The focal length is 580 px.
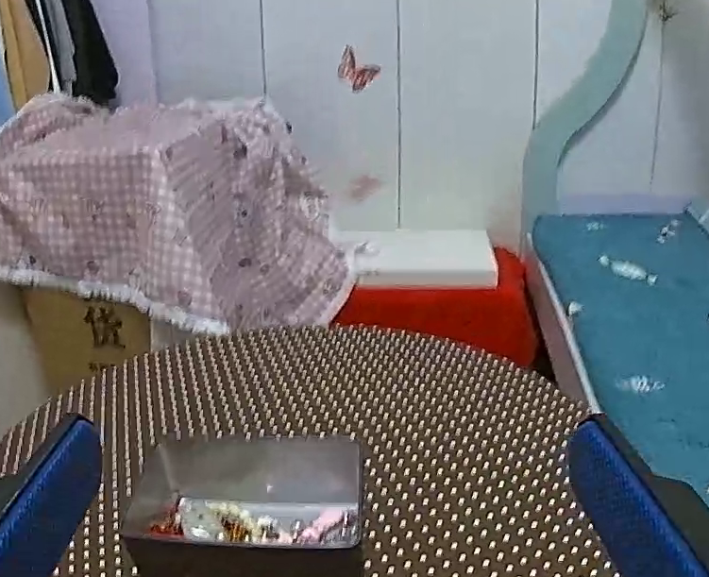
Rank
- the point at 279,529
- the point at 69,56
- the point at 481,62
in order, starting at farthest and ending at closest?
the point at 481,62
the point at 69,56
the point at 279,529

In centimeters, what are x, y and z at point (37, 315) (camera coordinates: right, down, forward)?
(-73.6, 7.1, 121.7)

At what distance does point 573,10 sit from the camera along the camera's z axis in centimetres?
143.2

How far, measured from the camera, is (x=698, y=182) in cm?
158.2

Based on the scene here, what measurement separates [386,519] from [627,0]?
157.4cm

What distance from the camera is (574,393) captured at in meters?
1.082

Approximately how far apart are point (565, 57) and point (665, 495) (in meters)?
1.666

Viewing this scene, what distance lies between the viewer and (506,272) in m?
1.595

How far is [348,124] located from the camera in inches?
65.45

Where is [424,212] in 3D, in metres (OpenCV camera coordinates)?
(0.212, -0.228, 1.754)

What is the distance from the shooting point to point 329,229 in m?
1.550

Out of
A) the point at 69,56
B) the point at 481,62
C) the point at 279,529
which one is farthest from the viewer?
the point at 481,62

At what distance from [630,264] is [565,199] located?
0.364 m

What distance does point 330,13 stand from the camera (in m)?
1.523

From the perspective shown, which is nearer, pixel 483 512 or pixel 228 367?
pixel 483 512

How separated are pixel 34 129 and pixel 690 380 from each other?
1.517m

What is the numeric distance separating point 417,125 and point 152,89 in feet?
2.622

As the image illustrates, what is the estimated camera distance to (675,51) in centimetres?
142.8

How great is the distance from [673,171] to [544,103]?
0.471 meters

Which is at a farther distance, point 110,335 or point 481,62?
point 481,62

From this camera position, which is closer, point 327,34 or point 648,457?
point 648,457

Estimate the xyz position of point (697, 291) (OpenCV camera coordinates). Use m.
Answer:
(0.817, 0.016, 1.221)

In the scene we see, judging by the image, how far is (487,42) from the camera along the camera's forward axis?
1509mm
